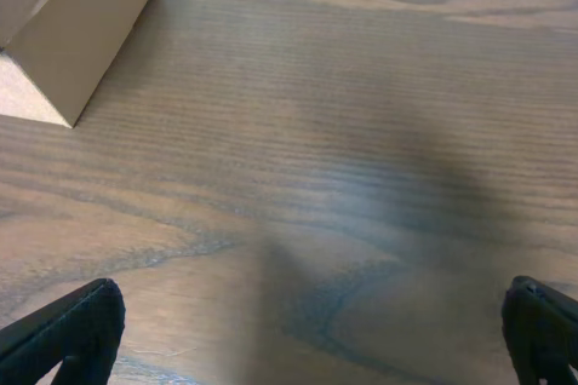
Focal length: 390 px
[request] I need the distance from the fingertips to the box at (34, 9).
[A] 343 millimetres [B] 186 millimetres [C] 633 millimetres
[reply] B
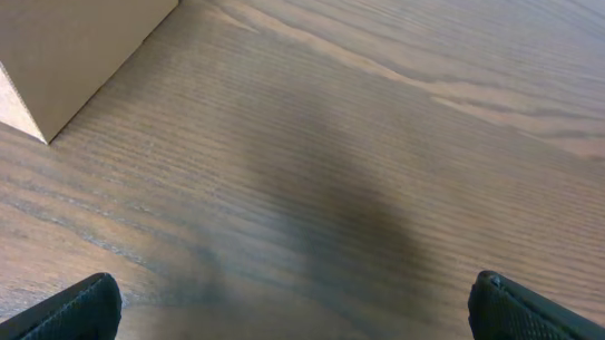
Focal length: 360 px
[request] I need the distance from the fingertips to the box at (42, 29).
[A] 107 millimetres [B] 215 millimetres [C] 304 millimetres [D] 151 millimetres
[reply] D
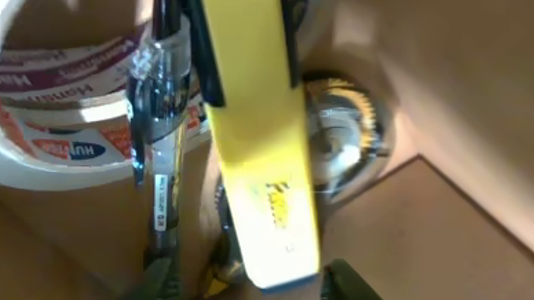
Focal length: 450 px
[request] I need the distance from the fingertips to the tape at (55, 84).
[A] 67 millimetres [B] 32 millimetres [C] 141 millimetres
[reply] A
